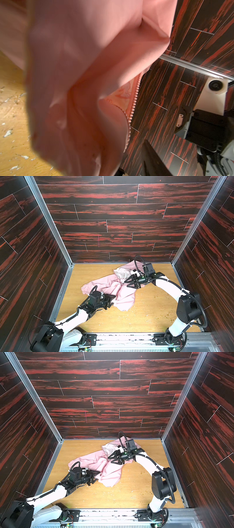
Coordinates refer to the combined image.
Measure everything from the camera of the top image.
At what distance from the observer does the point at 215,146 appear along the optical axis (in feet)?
0.589

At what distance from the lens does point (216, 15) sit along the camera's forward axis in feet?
1.309

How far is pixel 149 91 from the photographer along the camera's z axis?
76.0 cm

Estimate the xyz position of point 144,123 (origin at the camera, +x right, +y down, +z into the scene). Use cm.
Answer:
(20.1, 24.3, 71.2)

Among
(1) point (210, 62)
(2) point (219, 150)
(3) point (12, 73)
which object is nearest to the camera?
(3) point (12, 73)

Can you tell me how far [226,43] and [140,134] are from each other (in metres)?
0.670

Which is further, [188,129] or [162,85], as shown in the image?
[162,85]

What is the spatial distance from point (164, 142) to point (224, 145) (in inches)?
22.42

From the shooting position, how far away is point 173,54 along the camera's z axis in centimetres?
74.0

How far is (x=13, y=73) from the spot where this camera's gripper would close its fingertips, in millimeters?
121

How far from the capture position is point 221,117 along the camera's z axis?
18.9 cm

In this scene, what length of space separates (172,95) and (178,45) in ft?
1.059

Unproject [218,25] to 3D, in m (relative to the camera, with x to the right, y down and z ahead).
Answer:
(0.446, -0.255, 0.423)

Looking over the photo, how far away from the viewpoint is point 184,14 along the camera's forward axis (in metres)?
0.463

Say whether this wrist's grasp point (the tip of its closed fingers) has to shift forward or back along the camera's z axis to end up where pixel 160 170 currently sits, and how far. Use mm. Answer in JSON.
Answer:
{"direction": "back", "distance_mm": 27}

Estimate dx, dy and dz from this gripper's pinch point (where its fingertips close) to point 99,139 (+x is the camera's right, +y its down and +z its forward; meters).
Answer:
(-0.020, -0.004, 0.007)

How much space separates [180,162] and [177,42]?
2.336 ft

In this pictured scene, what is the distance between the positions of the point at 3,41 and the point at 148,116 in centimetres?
74.9

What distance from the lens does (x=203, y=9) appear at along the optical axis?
40.6cm

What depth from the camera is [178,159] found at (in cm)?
61.0

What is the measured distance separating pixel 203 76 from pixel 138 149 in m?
0.674

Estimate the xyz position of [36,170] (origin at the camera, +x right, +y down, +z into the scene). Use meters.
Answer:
(-0.141, 0.134, 0.173)

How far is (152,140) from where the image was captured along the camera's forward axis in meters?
0.673

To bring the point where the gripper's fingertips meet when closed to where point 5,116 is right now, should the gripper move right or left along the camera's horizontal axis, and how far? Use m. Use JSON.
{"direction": "left", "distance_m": 0.119}

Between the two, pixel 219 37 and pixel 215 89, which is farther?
pixel 219 37

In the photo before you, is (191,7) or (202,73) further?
(202,73)

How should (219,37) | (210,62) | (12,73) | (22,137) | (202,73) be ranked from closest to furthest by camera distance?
(12,73)
(22,137)
(219,37)
(210,62)
(202,73)
